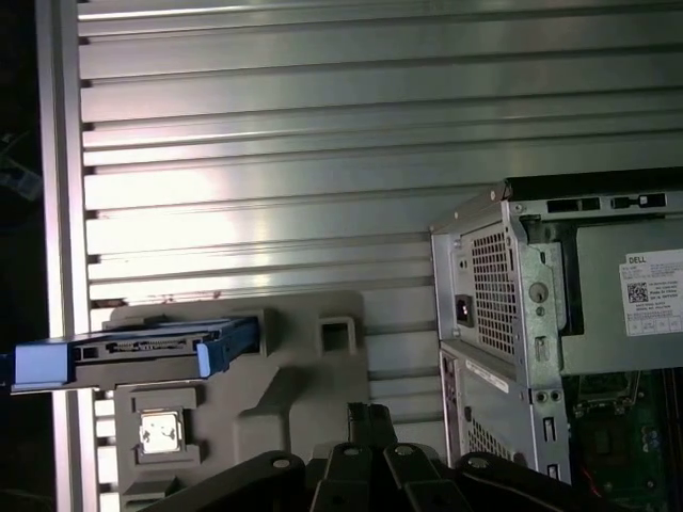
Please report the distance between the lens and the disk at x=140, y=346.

21.5 cm

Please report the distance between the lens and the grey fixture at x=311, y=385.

36.3 cm

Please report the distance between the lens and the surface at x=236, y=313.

35.7 cm

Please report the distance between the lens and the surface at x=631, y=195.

20.9 cm

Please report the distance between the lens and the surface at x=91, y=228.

37.0 cm

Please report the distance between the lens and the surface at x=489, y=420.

25.5 cm

